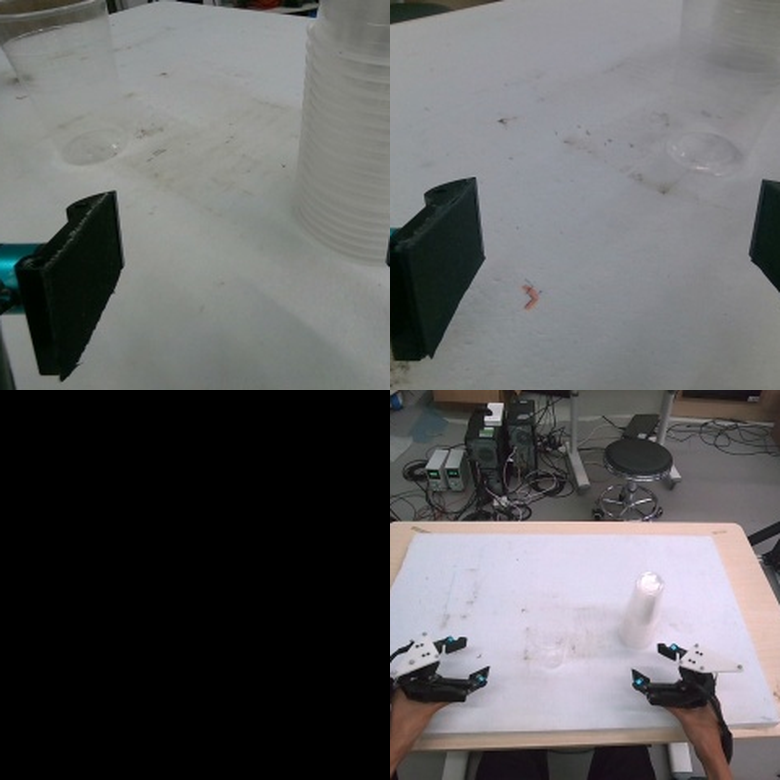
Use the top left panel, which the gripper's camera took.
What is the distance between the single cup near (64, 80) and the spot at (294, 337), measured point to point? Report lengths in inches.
About 7.1 in apart.
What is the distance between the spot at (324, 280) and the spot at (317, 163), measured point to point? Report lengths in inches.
About 1.9 in apart.
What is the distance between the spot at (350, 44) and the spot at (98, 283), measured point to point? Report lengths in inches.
About 4.1 in apart.
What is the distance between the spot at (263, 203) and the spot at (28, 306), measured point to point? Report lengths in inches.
About 5.5 in apart.
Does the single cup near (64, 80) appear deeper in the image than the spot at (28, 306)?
Yes
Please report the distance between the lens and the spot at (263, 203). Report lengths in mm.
187 mm, roughly.
